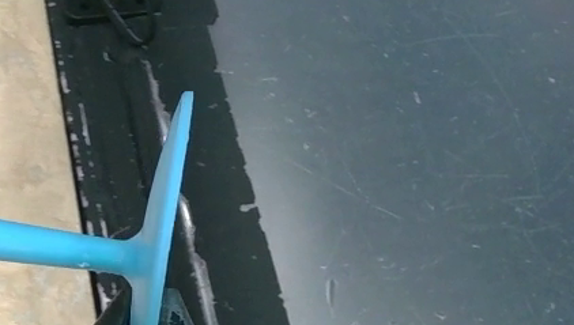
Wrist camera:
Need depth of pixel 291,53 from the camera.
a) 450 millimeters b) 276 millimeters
a
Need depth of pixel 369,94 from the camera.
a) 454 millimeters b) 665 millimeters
a
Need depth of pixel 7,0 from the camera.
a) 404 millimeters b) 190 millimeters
a
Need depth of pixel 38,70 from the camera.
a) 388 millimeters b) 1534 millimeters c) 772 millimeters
a
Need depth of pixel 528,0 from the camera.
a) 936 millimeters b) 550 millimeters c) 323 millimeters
b
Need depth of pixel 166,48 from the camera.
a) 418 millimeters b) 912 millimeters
a
